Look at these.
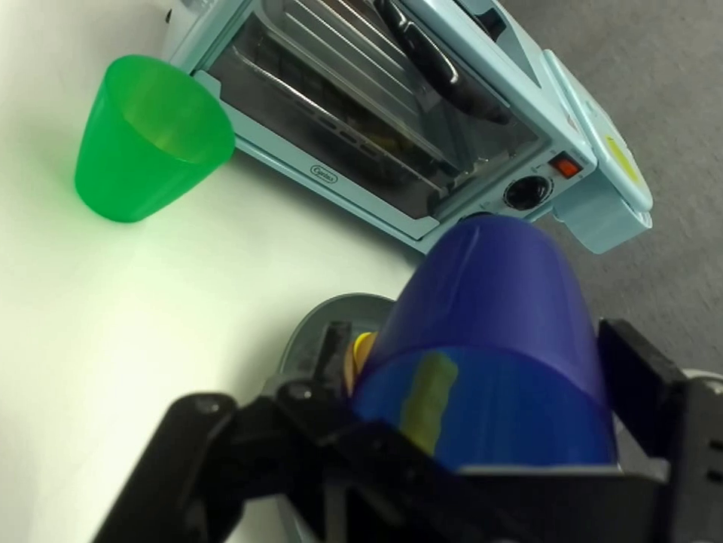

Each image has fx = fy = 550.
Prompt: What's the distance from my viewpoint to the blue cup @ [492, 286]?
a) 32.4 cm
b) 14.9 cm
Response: b) 14.9 cm

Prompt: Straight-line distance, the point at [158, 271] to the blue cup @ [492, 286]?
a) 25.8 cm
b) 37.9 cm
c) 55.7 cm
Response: a) 25.8 cm

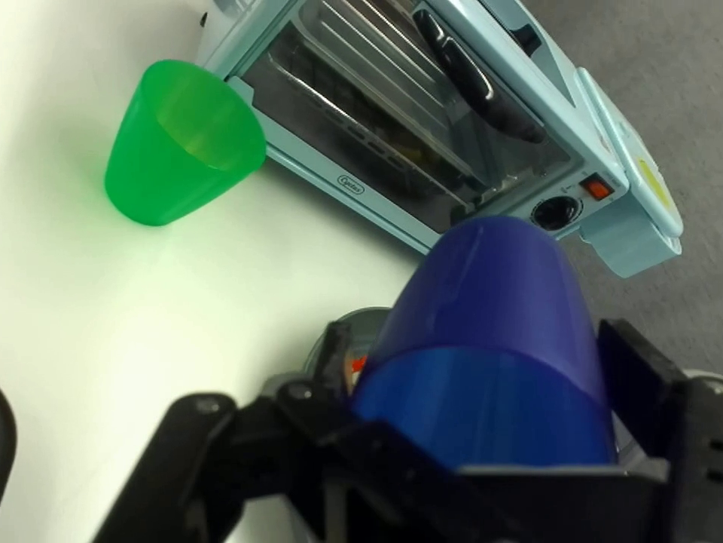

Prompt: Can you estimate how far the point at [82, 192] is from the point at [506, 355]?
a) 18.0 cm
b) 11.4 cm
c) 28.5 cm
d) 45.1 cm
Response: c) 28.5 cm

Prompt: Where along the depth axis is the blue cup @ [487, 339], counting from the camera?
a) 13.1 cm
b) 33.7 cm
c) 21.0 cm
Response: a) 13.1 cm

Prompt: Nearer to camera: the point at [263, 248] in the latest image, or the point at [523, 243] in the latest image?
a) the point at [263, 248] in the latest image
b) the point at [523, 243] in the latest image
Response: b) the point at [523, 243] in the latest image

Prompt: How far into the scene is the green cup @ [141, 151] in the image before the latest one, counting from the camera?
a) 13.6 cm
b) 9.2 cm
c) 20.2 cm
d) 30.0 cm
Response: d) 30.0 cm

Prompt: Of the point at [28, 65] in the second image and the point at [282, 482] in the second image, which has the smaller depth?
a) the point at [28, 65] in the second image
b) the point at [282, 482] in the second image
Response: b) the point at [282, 482] in the second image

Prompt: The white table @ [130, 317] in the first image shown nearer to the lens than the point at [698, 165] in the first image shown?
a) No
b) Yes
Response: b) Yes

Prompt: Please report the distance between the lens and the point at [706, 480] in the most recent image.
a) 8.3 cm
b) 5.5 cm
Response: a) 8.3 cm

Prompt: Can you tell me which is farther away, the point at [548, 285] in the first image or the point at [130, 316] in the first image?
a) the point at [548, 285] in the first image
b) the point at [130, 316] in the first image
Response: b) the point at [130, 316] in the first image

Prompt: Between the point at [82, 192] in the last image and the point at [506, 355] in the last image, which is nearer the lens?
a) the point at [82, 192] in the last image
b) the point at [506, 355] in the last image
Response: b) the point at [506, 355] in the last image

